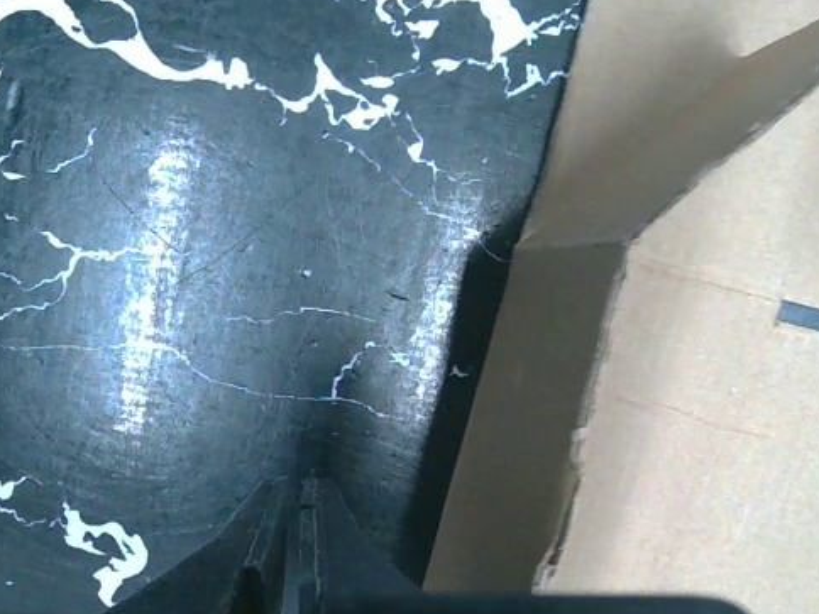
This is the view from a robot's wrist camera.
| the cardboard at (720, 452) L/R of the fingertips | right |
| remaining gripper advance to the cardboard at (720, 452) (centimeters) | 1.5 |
